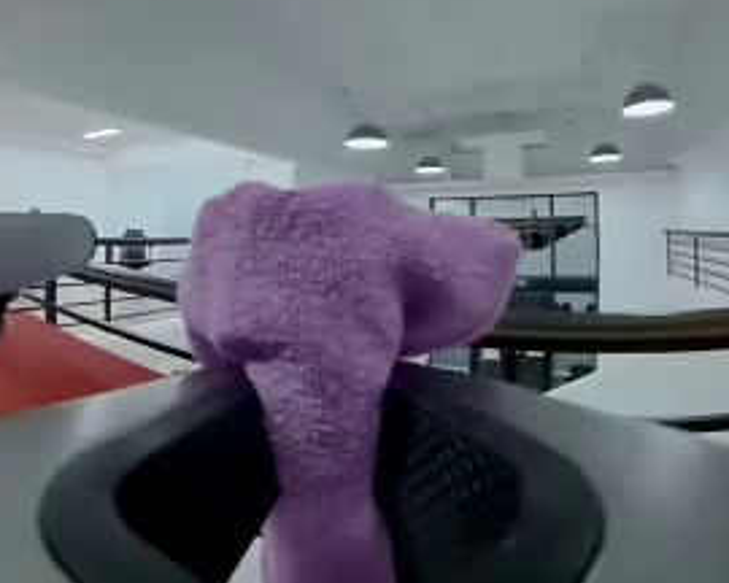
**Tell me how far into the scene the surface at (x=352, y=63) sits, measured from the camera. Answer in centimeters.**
486 cm

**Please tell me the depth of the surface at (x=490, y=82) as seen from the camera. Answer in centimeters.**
528 cm

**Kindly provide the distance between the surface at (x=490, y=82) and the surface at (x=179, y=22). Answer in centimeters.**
434 cm

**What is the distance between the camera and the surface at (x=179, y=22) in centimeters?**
327 cm

